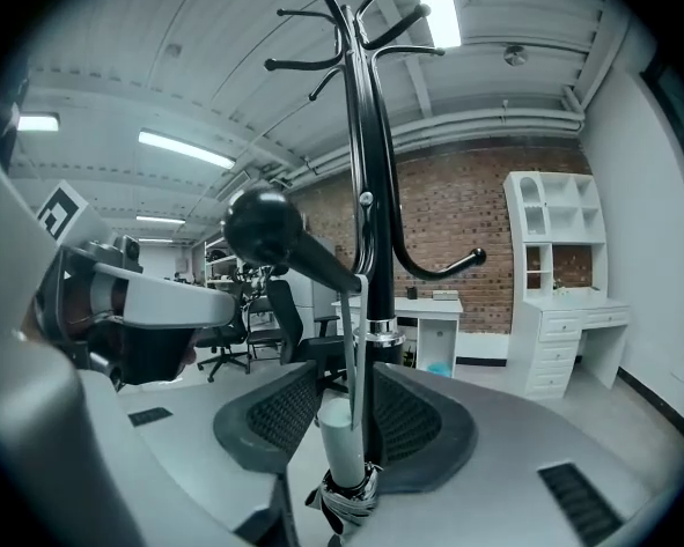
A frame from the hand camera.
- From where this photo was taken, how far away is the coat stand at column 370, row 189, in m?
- 0.156 m
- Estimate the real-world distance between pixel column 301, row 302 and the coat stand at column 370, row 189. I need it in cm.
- 196.1 cm
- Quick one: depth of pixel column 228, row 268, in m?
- 4.169 m
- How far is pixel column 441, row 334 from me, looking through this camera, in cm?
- 167.5 cm
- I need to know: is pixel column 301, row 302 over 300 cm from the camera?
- Nope
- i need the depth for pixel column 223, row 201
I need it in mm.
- 2994 mm
